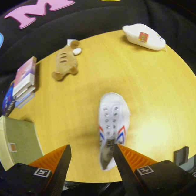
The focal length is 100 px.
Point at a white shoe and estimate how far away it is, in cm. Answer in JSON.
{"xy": [113, 116], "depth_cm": 24.7}
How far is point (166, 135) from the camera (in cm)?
22.4
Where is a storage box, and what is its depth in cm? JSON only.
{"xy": [19, 141], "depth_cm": 28.8}
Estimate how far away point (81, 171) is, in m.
0.290
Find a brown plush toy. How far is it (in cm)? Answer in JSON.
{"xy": [66, 61], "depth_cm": 37.9}
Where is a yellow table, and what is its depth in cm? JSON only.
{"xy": [162, 94], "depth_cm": 25.6}
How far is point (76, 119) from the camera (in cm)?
34.9
